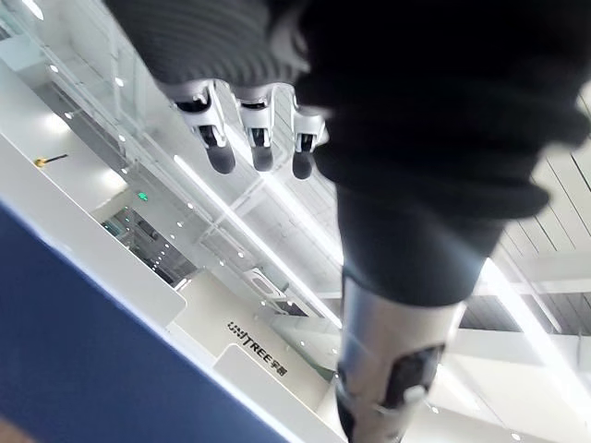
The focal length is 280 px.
Prompt: What's the range from the camera to point 558,114?
A) 10.4 cm
B) 4.7 cm
Response: B)

Prompt: Distance between point 444,294 and point 256,47 please
A) 6.6 cm
B) 12.2 cm
C) 3.5 cm
Response: A)

Prompt: What distance is point 440,265 from the camera at?
A) 8.1 cm
B) 5.7 cm
Response: B)

Prompt: What's the distance from my viewpoint to point 351,354?
A) 4.6 cm
B) 9.3 cm
Response: B)

Prompt: What is the range offset of point 353,398 behind point 444,294?
A) 30.6 cm
B) 7.9 cm
C) 4.0 cm
D) 15.5 cm
Response: C)

Prompt: How far from the camera would you say point 256,47 is?
A) 10.6 cm
B) 6.0 cm
Response: B)

Prompt: Based on this photo, what's the distance between point 288,62 and point 353,398?
A) 45.1 cm
B) 93.6 cm
C) 21.7 cm
D) 10.4 cm
Response: D)

